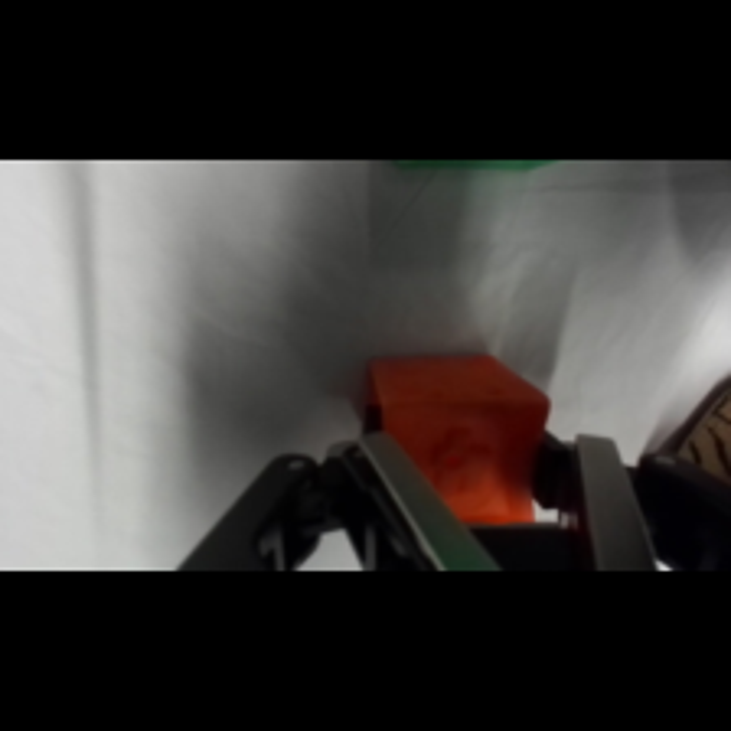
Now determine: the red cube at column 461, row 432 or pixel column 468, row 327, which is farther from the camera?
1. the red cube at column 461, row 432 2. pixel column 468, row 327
2
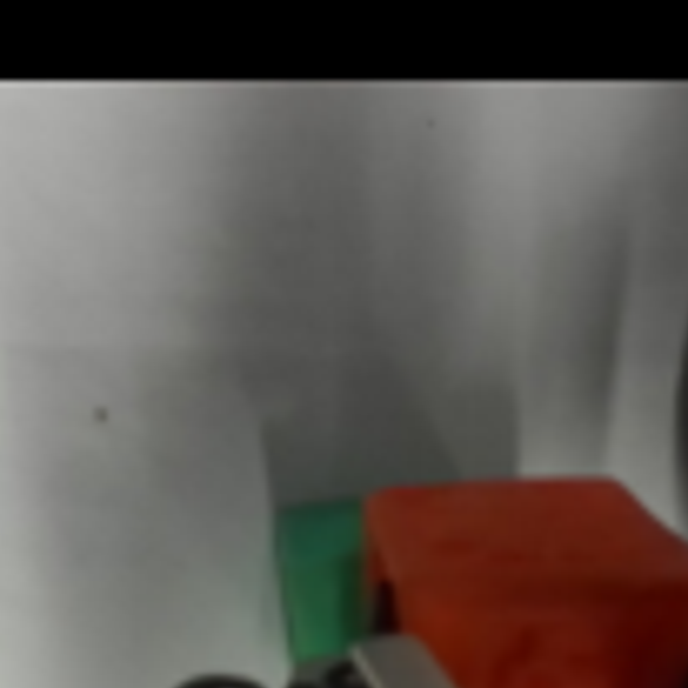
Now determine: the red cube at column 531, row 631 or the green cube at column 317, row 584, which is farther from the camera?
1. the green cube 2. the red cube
1
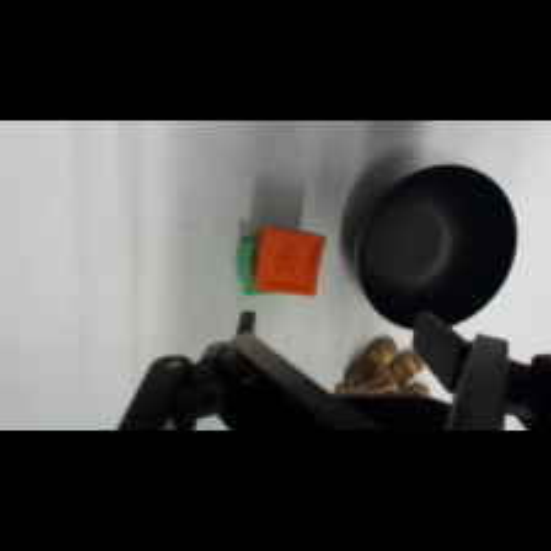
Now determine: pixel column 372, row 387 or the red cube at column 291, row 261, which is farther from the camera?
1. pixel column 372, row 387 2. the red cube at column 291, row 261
1
